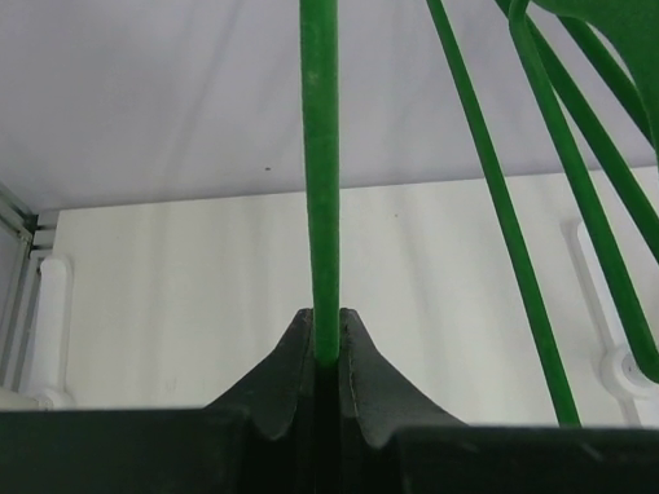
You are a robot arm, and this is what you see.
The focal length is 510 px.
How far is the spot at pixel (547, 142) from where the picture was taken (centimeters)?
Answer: Roughly 62.1 centimeters from the viewpoint.
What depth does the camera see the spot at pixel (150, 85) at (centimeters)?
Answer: It's roughly 49.5 centimeters from the lens.
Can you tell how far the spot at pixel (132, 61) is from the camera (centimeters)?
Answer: About 46.8 centimeters from the camera.
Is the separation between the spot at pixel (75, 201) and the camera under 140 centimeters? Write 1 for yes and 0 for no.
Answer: 1
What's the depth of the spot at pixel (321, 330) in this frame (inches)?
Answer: Estimated at 4.0 inches.
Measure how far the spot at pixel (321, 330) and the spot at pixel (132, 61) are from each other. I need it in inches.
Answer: About 17.7 inches.
